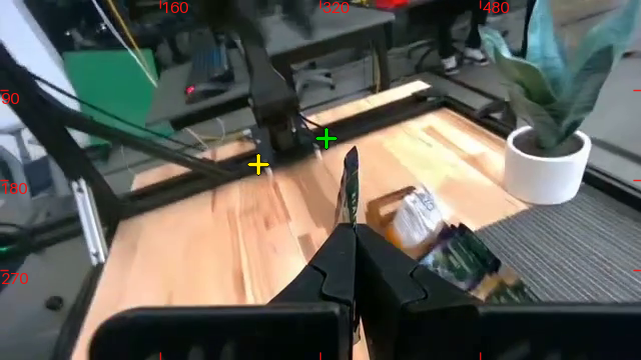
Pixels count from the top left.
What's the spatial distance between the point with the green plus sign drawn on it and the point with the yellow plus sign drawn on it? about 0.152 meters
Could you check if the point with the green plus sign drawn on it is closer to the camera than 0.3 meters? no
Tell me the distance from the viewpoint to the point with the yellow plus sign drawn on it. about 0.671 meters
